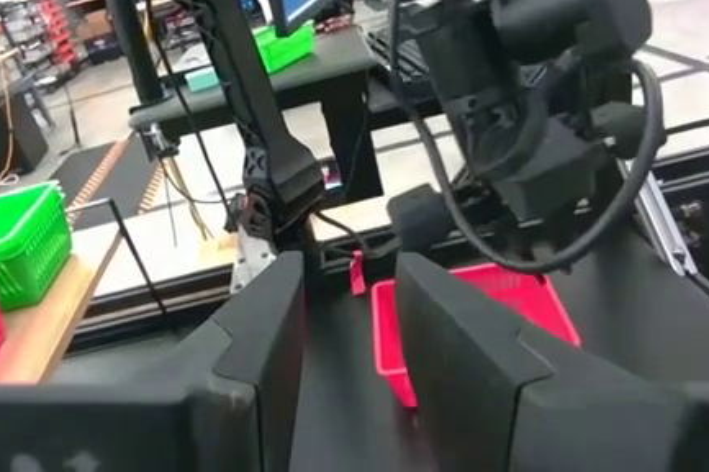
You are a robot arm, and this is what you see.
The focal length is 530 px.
Prompt: How far sideways must you move the gripper to be aligned with the red basket at column 524, row 292?
a) 18 centimetres right
b) 18 centimetres left
Response: a

